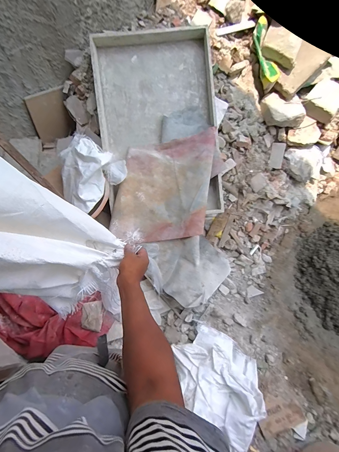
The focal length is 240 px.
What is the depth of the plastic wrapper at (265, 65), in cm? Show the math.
Endpoints: (257, 22), (272, 86)
Actual size ≈ 38.2 cm
Apparent size = √((272 - 257)² + (86 - 22)²) = 66 px
Distance = focal length × actual size / apparent size = 240 × 38.2 / 66 = 138.9 cm
